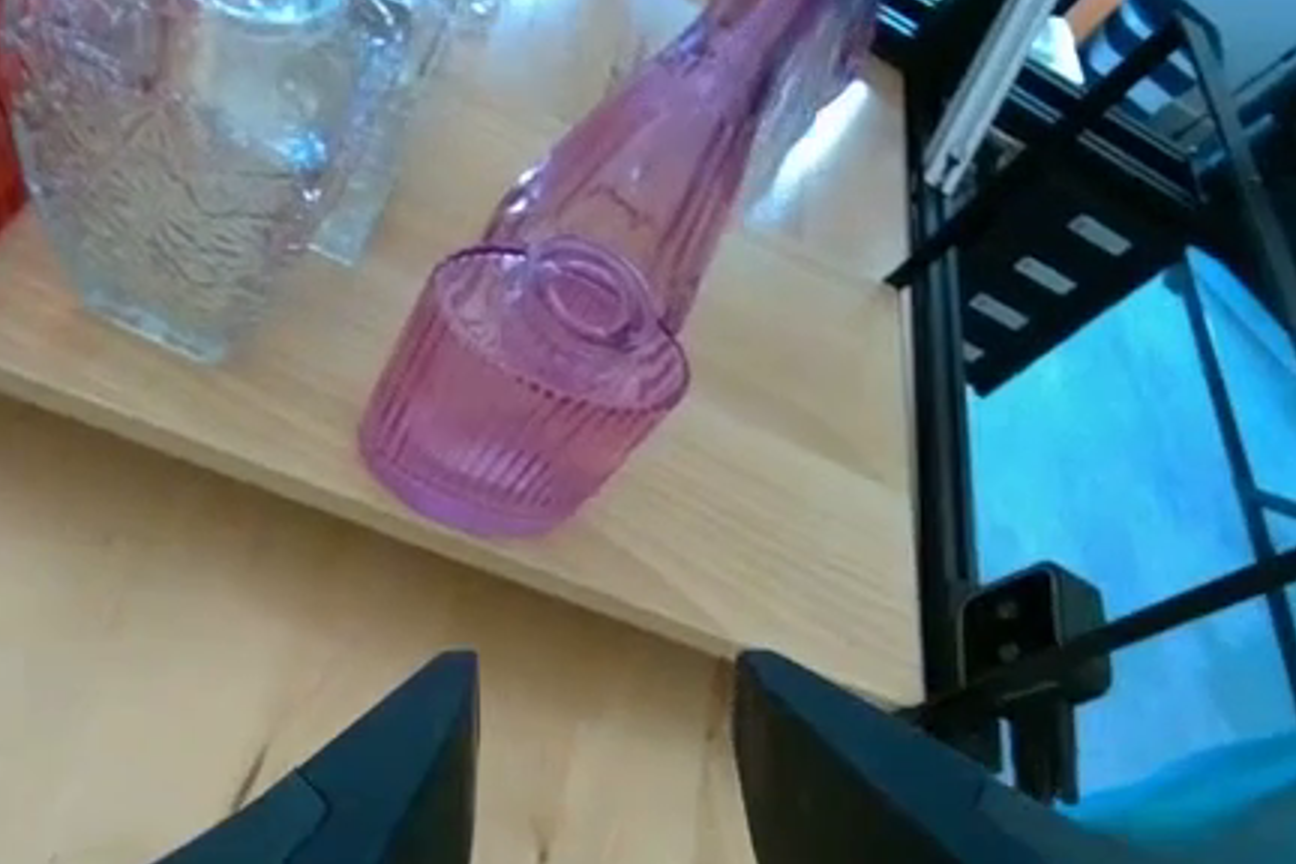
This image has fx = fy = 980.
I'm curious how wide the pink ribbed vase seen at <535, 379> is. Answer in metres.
My estimate is 0.085 m.
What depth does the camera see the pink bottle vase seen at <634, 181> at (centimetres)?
Looks like 25.9 cm.
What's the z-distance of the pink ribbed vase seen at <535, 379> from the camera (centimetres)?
Around 22.2 cm.
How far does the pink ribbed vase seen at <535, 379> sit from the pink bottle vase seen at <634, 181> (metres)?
About 0.074 m.
